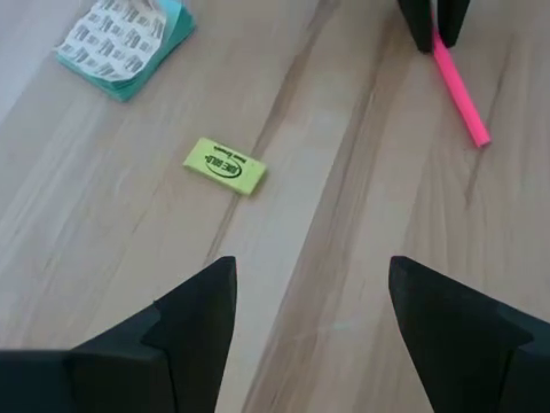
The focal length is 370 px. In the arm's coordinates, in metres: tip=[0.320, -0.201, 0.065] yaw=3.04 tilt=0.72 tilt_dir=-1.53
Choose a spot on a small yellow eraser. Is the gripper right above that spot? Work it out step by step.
Small yellow eraser: pixel (213, 160)
Going straight down, the gripper lands at: (322, 304)
Offset right in the picture ≈ -0.059 m
Offset up in the picture ≈ 0.081 m
Picture right, in the arm's axes = (cos(yaw), sin(yaw)) = (cos(3.04), sin(3.04)) = (-0.995, 0.101)
Picture up, in the arm's axes = (-sin(yaw), cos(yaw)) = (-0.101, -0.995)
Move = offset right × picture right + offset up × picture up = -0.059 × (-0.995, 0.101) + 0.081 × (-0.101, -0.995) = (0.051, -0.087) m
Target = tip + move = (0.320, -0.201) + (0.051, -0.087) = (0.371, -0.288) m
Length of the move = √(0.051² + (-0.087)²) = 0.101 m
Lined up (within 0.02 m)? 0.101 ≥ 0.02, so no
